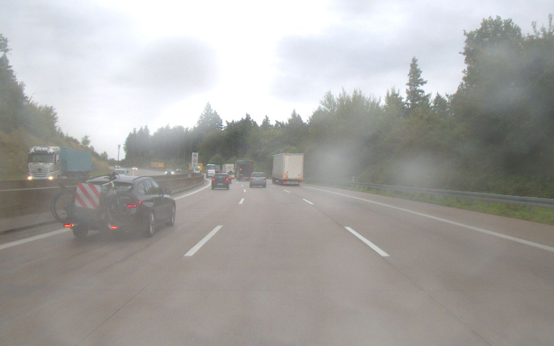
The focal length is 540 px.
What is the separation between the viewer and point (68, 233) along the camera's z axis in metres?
10.2

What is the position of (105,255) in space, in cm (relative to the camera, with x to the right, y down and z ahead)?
(-319, 146, 1027)

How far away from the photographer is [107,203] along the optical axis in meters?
10.4

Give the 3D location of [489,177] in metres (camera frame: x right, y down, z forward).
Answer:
(13.22, 0.25, 33.22)

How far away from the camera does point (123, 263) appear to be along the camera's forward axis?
10368 millimetres

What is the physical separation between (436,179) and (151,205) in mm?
34494

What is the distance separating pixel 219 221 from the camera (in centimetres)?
1715

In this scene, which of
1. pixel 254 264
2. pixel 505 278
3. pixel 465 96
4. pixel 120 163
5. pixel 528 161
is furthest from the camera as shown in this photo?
pixel 465 96

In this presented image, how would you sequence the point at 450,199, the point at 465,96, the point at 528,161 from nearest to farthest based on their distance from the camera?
the point at 450,199 → the point at 528,161 → the point at 465,96

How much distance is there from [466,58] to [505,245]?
25665 mm

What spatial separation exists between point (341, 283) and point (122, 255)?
15.6 feet

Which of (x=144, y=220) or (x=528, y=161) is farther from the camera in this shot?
(x=528, y=161)

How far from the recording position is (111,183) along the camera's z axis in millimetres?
10438

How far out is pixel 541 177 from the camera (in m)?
28.7

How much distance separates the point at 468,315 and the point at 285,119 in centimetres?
6216

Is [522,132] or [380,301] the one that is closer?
[380,301]

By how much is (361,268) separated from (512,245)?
4.67m

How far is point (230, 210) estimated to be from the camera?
2234 centimetres

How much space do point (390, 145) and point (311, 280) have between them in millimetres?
59016

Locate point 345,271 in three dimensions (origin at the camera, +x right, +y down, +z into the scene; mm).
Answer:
(1085, 1475, 8525)

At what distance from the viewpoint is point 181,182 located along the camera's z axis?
1071cm

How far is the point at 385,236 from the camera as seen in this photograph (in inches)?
527

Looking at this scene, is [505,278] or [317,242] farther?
[317,242]
